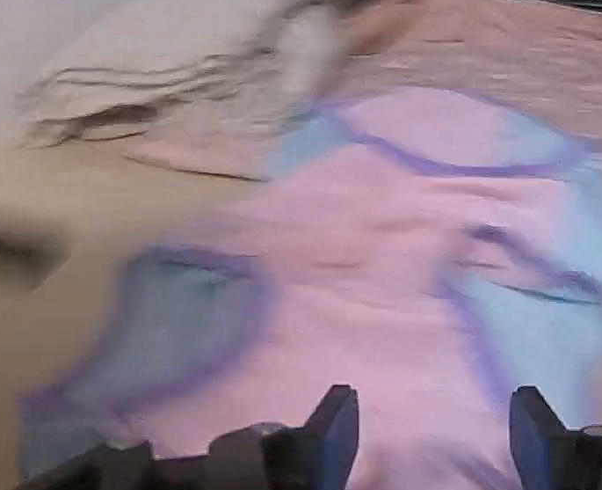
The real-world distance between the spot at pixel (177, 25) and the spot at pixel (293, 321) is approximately 0.39 m.
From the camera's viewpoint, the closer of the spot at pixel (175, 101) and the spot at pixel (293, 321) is the spot at pixel (293, 321).
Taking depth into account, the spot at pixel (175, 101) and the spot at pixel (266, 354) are 0.36 m apart.
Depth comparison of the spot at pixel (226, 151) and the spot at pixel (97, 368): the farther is the spot at pixel (226, 151).
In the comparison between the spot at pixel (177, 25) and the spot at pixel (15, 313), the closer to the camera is the spot at pixel (15, 313).
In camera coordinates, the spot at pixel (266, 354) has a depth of 0.27 m.
